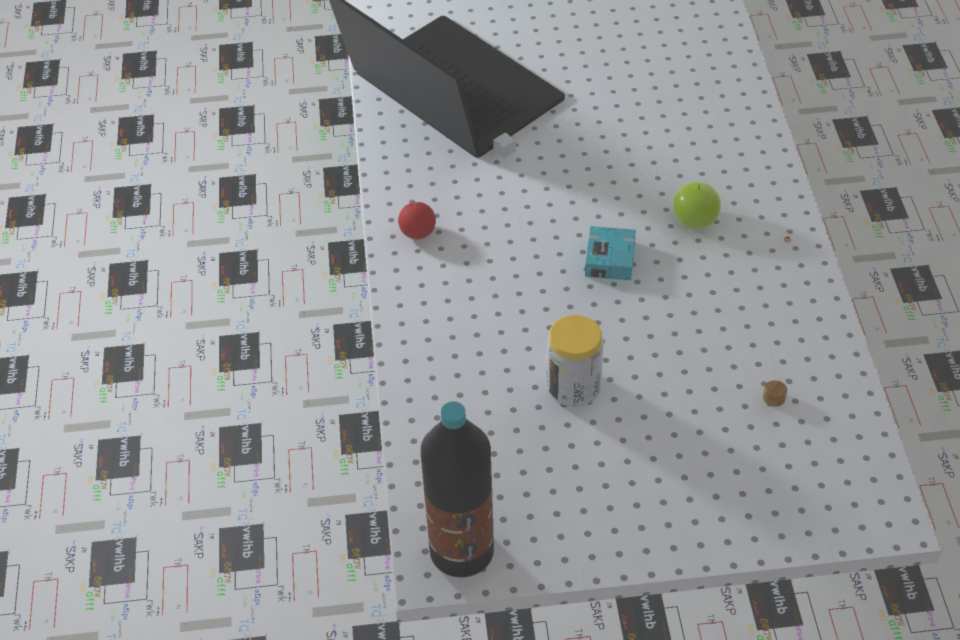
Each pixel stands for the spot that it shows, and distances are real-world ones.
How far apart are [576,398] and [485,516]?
309mm

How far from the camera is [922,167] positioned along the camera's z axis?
3.583 metres

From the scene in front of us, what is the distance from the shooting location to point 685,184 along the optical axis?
2437 mm

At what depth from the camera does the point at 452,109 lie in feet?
8.189

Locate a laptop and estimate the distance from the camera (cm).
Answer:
[438,90], 248.4 cm

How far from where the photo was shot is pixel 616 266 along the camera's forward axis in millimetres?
2364

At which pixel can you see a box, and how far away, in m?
[610, 253], 2.381 m

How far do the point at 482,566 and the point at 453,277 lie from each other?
534mm

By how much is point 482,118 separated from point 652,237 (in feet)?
1.270

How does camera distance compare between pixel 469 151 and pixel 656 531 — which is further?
pixel 469 151

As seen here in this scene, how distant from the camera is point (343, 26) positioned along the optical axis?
260.3 cm

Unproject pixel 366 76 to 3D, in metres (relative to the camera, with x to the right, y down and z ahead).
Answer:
(-0.200, -0.429, 2.690)

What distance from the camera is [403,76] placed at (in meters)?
2.557

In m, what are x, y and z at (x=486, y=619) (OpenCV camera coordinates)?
(0.012, 0.557, 2.835)

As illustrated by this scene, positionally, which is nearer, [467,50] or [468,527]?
[468,527]

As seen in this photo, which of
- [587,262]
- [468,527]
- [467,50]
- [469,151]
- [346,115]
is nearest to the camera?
[468,527]

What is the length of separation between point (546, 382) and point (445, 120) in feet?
1.812

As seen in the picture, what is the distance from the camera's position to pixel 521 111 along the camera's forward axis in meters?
2.628

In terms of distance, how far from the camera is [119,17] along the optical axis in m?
4.022
